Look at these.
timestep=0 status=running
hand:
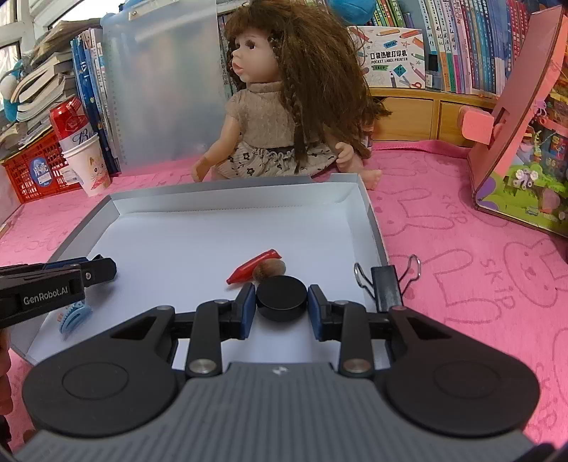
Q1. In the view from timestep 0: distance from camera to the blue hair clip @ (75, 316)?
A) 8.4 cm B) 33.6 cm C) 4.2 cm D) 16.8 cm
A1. D

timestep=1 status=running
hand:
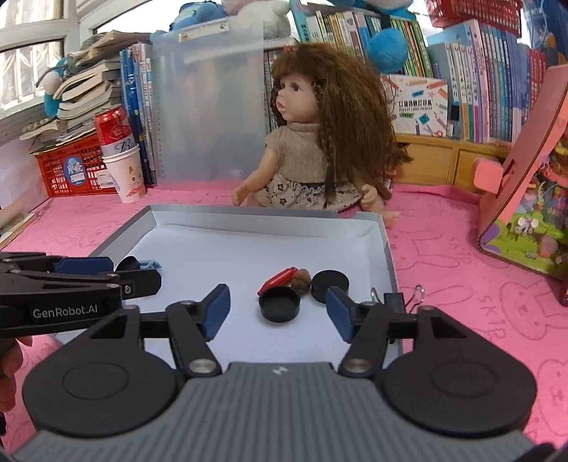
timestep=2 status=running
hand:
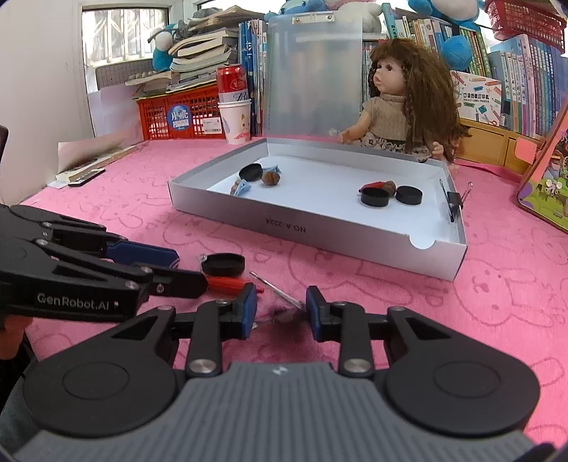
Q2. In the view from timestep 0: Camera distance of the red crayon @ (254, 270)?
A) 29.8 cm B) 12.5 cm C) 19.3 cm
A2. C

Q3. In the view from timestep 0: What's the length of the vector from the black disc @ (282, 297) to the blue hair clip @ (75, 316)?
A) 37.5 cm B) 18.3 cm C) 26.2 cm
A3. B

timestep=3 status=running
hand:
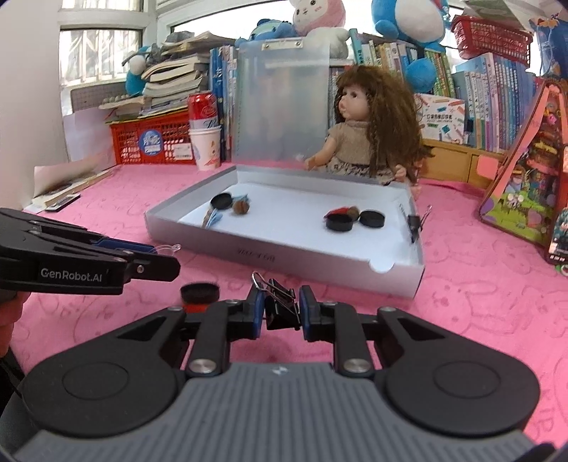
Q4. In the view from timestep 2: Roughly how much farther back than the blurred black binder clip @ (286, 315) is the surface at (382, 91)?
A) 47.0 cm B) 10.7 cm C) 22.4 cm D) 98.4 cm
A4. C

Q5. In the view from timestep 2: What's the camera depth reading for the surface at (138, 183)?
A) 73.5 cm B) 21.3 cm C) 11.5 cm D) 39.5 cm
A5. D

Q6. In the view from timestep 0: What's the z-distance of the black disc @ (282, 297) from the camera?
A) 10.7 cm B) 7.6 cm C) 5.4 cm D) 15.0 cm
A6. D

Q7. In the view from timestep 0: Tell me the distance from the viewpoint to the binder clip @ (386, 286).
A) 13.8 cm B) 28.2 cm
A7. A

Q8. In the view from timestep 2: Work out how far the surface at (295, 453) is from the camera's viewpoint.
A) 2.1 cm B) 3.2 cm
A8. B

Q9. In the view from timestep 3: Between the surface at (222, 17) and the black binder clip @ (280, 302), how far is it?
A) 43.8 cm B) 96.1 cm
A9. B

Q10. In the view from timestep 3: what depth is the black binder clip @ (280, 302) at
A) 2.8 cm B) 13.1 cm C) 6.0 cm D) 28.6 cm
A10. B

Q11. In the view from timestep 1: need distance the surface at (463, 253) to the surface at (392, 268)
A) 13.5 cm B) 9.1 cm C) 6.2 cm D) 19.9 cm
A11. A

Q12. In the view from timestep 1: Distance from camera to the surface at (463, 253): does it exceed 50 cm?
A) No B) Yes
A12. A

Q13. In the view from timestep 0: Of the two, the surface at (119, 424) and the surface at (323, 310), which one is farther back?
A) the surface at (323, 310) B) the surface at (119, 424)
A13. A

